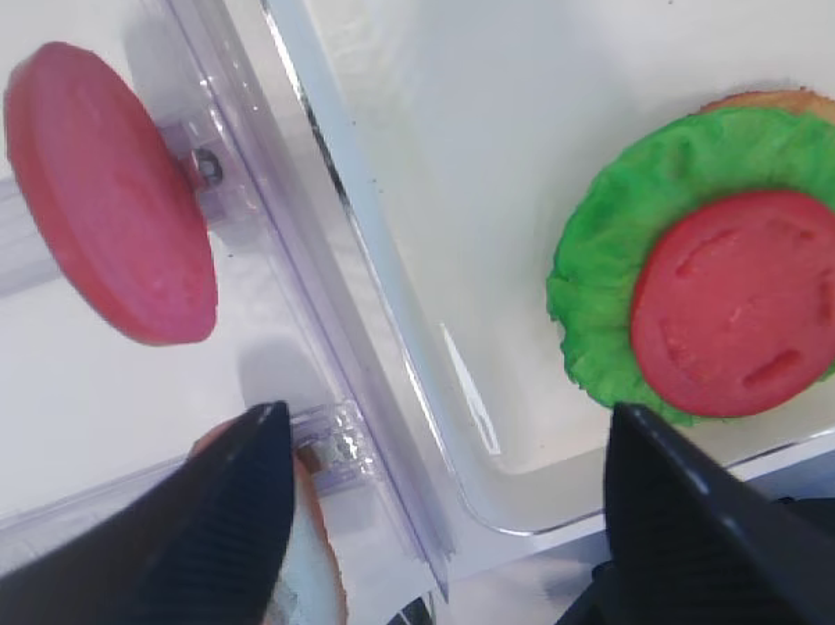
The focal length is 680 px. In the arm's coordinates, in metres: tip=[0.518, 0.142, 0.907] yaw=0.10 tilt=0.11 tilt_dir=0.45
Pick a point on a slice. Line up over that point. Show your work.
Slice: pixel (113, 203)
Spot straight below the gripper: (408, 239)
Offset right in the image ≈ -0.068 m
Offset up in the image ≈ 0.031 m
Image right, in the arm's axes = (cos(yaw), sin(yaw)) = (cos(0.10), sin(0.10)) = (0.995, 0.100)
Image up, in the arm's axes = (-sin(yaw), cos(yaw)) = (-0.100, 0.995)
Move = offset right × image right + offset up × image up = -0.068 × (0.995, 0.100) + 0.031 × (-0.100, 0.995) = (-0.071, 0.024) m
New position = tip + move = (0.518, 0.142) + (-0.071, 0.024) = (0.447, 0.166) m
Length of the move = √((-0.071)² + 0.024²) = 0.075 m
Lined up already (within 0.02 m)? 0.075 ≥ 0.02, so no
